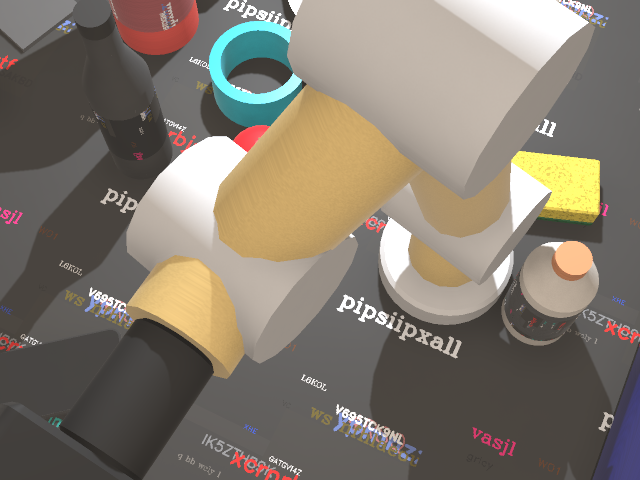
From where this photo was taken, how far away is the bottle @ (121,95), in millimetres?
778
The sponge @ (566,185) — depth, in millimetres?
880
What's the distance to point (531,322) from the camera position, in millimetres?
799
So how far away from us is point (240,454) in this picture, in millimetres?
806
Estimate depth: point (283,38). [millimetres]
923
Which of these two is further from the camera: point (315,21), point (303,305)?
point (303,305)
